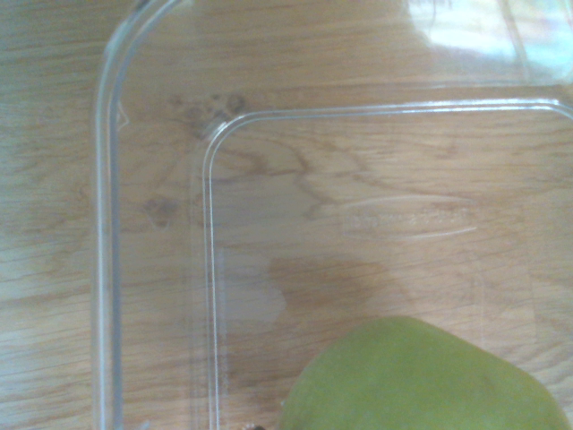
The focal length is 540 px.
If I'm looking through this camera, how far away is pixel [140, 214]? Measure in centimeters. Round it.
Around 22 cm
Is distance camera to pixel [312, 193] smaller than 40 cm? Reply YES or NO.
YES
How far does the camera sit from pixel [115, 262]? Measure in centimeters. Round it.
Around 22 cm
